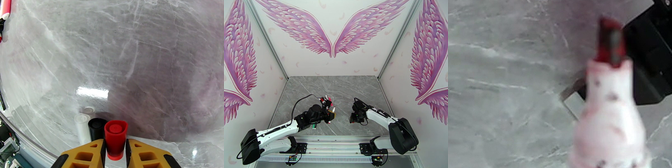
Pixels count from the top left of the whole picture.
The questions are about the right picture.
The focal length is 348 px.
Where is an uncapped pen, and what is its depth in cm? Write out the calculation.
Position in the image: (609, 151)
Edges: (572, 146), (646, 146)
Size in the image = 646 - 572 = 74 px
Actual size ≈ 1.2 cm
Distance = focal length × actual size / size in the image = 348 × 1.2 / 74 = 5.6 cm
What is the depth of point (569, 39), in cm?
34.3
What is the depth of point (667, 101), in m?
0.37
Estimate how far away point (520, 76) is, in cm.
29.6
